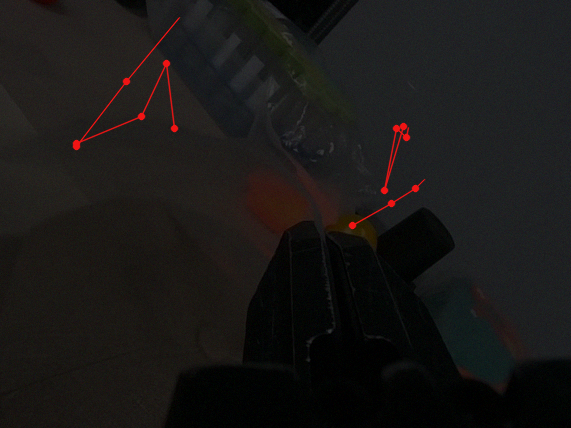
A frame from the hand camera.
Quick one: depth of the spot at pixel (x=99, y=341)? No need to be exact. Roughly 18 cm
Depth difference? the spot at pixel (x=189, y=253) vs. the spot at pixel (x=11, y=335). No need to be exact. Roughly 11 cm
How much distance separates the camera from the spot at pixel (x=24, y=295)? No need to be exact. Roughly 18 cm
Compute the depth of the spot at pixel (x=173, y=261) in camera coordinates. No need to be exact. Roughly 25 cm
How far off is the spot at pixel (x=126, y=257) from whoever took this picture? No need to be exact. Roughly 23 cm
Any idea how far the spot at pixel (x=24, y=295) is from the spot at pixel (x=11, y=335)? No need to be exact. Roughly 2 cm
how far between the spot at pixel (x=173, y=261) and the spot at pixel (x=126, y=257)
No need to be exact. Roughly 3 cm
